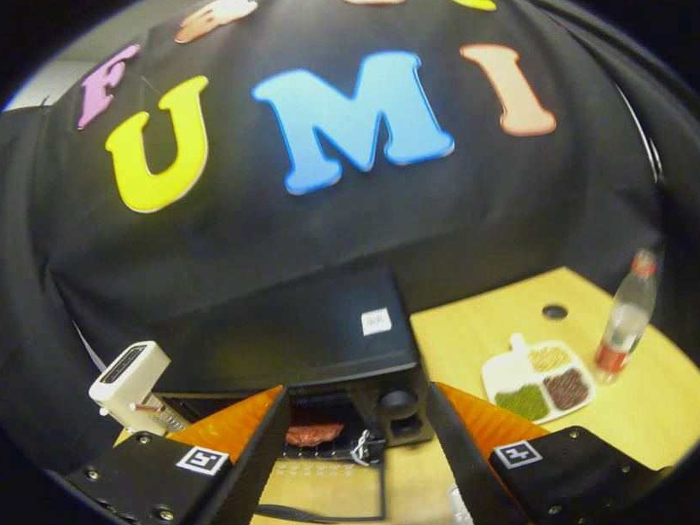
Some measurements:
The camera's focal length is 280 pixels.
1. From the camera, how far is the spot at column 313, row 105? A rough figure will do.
The depth is 421mm.
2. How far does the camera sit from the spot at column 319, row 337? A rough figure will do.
288mm, roughly.
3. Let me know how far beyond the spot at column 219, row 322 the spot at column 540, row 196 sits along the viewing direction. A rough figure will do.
82mm farther.
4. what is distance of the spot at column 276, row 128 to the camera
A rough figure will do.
About 431mm from the camera.
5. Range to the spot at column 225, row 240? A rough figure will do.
Close to 487mm.
